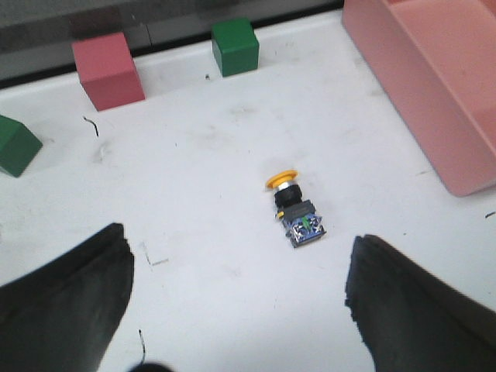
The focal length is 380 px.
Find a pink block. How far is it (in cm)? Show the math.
Pixel: (109, 77)
Edges: (80, 78), (133, 64)
Size in pixels = √((133 − 80)² + (78 − 64)²) = 55 px
True size ≈ 5.8 cm
Depth = focal length × true size ÷ size in pixels = 380 × 5.8 ÷ 55 = 40.1 cm
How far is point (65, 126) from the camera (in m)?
0.46
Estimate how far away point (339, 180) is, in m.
0.44
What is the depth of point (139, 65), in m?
0.50
